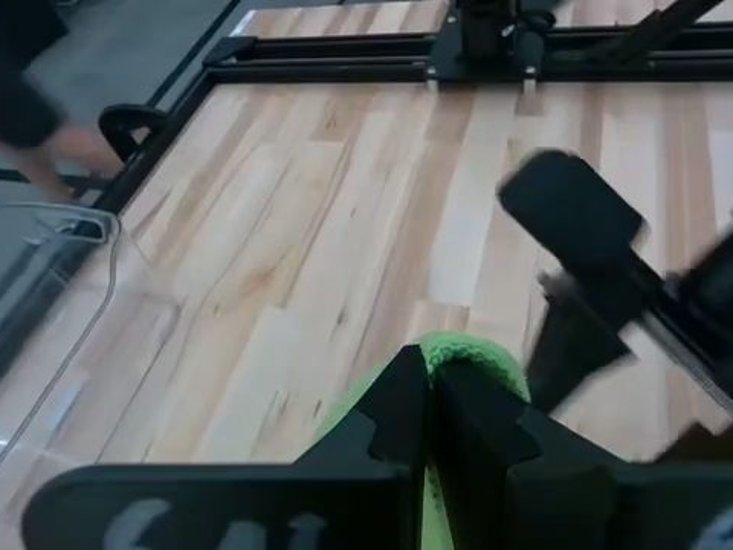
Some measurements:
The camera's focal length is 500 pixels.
A string stretched from pixel (345, 489) to pixel (632, 433) would measure 34cm.
In the real scene, pixel (277, 295) and pixel (168, 67) are separated by 258cm, point to point.
From the look of it, pixel (92, 439) is 39cm from the camera.
Along the camera's viewing axis, pixel (345, 489) is 3cm out.
The z-distance from the camera to pixel (632, 433) is 31cm.
The Euclidean distance from pixel (92, 439) to pixel (411, 93) measures 47cm.
